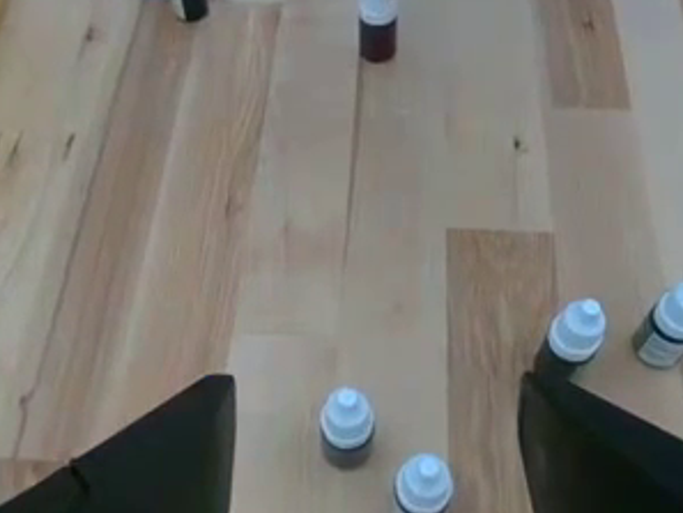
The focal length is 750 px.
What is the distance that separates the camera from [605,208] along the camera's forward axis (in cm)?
33.6

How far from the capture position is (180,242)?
1.079ft

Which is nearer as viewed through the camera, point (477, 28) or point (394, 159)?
point (394, 159)

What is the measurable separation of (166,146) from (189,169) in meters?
0.020

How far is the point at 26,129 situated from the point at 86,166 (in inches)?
1.67

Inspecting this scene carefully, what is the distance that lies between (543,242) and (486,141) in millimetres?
61

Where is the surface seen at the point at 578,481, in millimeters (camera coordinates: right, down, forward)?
(27, 26, 86)

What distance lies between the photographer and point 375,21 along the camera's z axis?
14.44 inches

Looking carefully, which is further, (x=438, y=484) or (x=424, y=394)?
(x=424, y=394)

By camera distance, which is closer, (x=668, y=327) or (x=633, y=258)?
(x=668, y=327)

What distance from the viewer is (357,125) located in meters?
0.365

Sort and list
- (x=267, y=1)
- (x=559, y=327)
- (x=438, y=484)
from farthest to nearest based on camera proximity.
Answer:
(x=267, y=1), (x=559, y=327), (x=438, y=484)

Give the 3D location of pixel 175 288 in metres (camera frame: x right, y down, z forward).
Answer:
(-0.071, 0.014, 0.316)

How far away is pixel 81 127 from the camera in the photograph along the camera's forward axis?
0.367 metres

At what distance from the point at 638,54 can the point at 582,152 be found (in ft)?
0.250

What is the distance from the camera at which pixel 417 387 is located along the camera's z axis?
29.1 cm

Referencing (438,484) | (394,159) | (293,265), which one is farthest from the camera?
(394,159)

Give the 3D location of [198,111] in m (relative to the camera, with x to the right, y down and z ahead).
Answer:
(-0.071, -0.072, 0.371)

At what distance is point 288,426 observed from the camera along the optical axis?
28.2cm

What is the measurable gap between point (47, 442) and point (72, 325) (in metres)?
0.051

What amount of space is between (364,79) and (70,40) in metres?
0.162

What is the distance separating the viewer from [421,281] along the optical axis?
31.6cm

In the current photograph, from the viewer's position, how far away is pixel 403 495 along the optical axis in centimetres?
23.6
